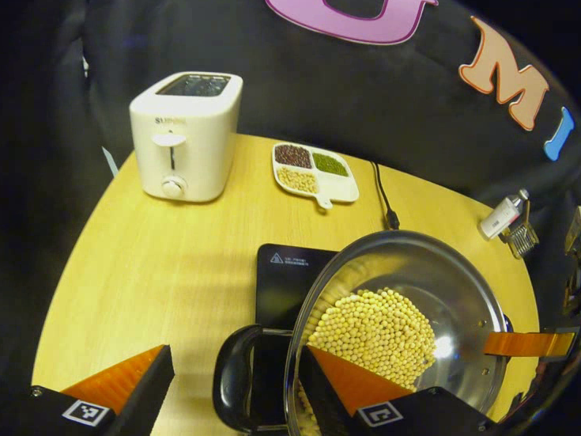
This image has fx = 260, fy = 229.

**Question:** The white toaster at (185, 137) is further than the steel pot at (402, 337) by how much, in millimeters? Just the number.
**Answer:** 49

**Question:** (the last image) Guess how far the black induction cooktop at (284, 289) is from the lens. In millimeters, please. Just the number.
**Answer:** 226

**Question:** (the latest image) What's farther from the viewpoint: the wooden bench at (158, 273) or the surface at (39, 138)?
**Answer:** surface at (39, 138)

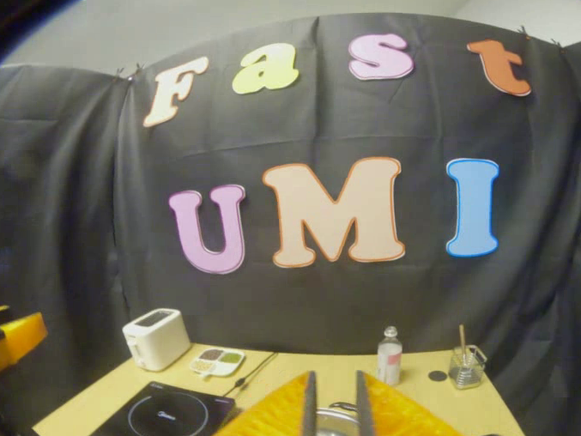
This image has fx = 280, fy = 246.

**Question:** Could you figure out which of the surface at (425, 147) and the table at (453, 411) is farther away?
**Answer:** surface at (425, 147)

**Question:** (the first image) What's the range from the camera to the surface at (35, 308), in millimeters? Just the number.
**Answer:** 286

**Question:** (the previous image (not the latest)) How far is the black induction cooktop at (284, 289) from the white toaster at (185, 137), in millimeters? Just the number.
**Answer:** 211

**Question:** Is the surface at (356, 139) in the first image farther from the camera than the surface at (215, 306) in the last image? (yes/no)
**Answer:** no

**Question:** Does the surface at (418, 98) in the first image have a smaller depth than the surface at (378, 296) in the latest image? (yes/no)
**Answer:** yes

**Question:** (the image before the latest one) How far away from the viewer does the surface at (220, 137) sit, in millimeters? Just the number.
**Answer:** 272

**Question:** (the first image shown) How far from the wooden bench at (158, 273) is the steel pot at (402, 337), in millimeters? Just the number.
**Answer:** 267

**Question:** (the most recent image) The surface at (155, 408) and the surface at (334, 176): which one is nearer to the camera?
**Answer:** surface at (155, 408)

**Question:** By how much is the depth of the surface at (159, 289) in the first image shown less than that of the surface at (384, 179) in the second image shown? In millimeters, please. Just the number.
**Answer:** 488

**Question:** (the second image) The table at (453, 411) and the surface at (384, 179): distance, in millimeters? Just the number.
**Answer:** 696

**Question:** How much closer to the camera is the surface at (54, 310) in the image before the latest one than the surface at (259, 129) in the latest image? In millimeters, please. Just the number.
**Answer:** 614

